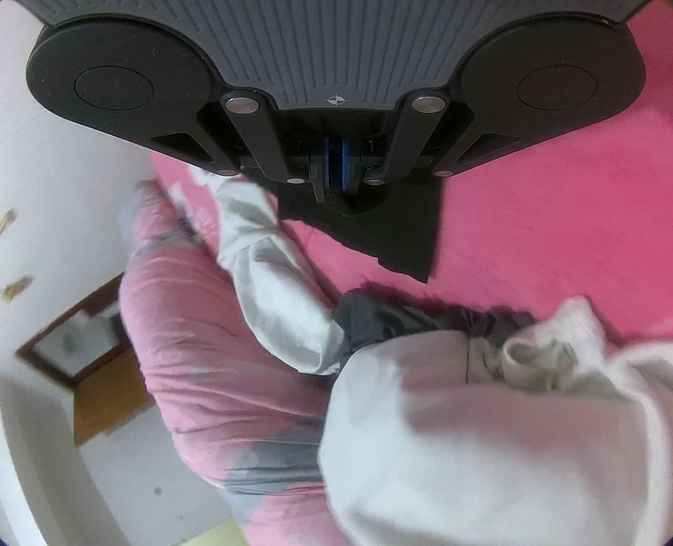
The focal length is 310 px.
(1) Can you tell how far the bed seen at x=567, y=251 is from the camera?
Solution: 0.122 meters
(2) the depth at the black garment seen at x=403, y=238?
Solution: 0.200 meters
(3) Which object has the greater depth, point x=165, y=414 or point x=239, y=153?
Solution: point x=165, y=414
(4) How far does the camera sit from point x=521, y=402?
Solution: 0.141 meters
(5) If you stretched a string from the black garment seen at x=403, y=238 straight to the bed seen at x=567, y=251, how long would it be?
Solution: 0.104 meters
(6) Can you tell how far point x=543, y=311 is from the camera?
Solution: 0.153 meters
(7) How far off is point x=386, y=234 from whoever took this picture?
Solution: 0.206 meters
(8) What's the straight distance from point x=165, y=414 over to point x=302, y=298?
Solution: 0.359 meters
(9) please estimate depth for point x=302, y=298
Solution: 0.329 meters
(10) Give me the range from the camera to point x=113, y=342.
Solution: 2.296 meters
